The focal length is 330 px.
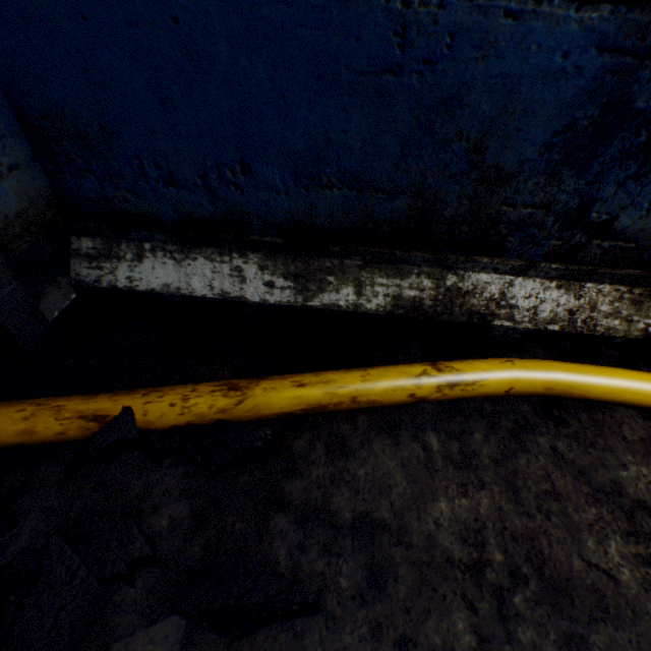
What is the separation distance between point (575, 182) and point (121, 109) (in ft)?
3.04

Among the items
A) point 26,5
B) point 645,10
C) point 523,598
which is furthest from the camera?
point 26,5

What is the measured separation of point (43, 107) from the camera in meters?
0.65

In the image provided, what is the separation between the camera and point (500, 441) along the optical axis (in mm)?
636

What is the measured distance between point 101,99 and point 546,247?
1.01 meters

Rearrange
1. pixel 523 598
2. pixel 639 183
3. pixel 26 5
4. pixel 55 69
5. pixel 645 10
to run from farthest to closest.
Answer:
pixel 639 183
pixel 55 69
pixel 26 5
pixel 645 10
pixel 523 598

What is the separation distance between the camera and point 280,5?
20.6 inches

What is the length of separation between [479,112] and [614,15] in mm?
207

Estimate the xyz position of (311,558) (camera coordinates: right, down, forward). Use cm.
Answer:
(-2, 35, 48)

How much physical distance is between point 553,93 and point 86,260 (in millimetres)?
1081

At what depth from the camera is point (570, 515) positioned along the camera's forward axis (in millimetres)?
547

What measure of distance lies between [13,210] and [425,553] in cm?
102

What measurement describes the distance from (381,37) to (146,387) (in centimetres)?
78

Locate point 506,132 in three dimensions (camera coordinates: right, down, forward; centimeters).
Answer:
(34, -37, 62)

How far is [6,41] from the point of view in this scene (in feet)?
1.92

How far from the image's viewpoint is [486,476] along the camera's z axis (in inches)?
23.1

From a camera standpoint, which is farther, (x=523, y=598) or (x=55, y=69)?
(x=55, y=69)

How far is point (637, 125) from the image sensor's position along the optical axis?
0.59 meters

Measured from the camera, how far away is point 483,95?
22.9 inches

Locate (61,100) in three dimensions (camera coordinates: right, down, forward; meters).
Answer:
(-0.52, -0.44, 0.64)

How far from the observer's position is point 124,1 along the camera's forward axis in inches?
21.1

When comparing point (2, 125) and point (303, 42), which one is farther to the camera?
point (2, 125)

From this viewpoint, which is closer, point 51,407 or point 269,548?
point 269,548
